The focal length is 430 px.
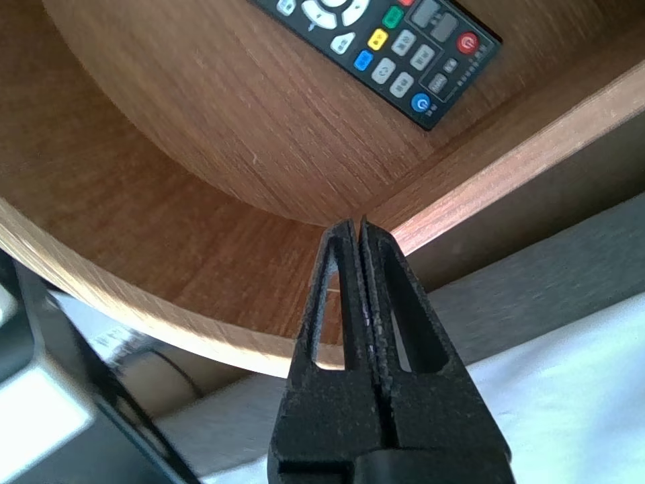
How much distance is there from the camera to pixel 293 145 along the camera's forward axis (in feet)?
0.790

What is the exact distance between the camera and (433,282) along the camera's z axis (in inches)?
30.75

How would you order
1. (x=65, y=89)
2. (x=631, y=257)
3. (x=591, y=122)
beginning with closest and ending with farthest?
(x=591, y=122), (x=65, y=89), (x=631, y=257)

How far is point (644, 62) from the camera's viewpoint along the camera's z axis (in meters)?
0.140

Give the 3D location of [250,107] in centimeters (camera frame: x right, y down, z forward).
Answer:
(-3.9, -7.3, 23.5)

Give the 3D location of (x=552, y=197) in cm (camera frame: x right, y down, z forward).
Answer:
(35.9, -7.0, 68.4)

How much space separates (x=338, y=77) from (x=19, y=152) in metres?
0.150

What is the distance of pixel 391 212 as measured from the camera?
0.657 ft

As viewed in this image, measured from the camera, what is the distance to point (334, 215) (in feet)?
0.842

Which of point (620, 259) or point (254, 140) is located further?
point (620, 259)

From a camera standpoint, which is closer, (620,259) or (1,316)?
(1,316)

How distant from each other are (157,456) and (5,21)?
0.293 meters

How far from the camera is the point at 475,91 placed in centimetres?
21.2

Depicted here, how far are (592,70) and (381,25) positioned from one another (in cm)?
8.6

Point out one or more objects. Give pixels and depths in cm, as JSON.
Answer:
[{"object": "black remote control", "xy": [392, 46], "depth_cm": 19.3}]

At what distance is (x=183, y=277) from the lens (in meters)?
0.185

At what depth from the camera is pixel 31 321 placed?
27.9 cm

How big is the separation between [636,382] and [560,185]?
385 millimetres
